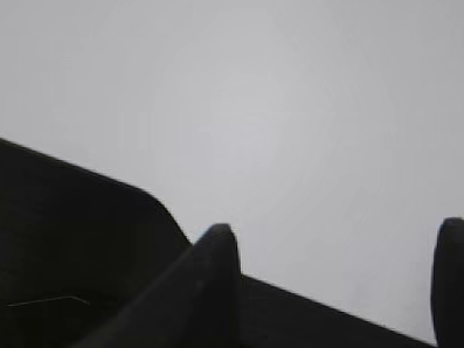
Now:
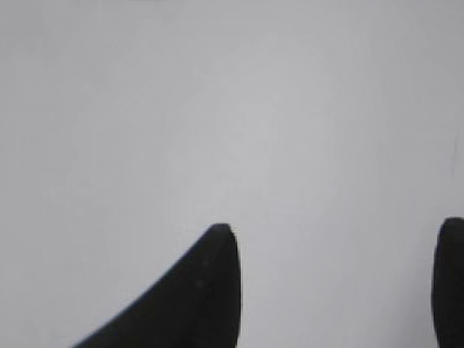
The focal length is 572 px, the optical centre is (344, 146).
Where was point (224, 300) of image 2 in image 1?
on the gripper
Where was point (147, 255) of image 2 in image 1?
[168, 26]
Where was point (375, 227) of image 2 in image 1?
[371, 5]
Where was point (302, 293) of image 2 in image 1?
[305, 56]
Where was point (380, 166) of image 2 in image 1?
out of view
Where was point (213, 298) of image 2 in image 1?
on the gripper
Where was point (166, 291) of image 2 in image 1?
on the gripper
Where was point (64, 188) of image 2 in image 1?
out of view
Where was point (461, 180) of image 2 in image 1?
out of view
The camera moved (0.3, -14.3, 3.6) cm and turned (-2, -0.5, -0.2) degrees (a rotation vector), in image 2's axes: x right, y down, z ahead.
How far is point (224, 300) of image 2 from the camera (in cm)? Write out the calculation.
Same point in image 1: it moves with the camera, so can't triangulate
Depth by eye ~ 10.6 cm
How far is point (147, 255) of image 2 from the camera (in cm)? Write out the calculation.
Same point in image 1: (168, 26)
Lens distortion: small
With the camera's turn undone = (168, 26) rotated by (2, 0.5, 0.2) degrees = (173, 5)
Disparity in y = 5 - 255 = -250 px
Pixels from centre = 5 - 146 = -141 px
Depth = (focal length * move down - pixels from centre * move ahead) / disparity = (572 * (-14.3) - (-141) * 3.6) / (-250) = (-8179.6 - (-507.6)) / (-250) = -7672 / (-250) = 30.7 cm
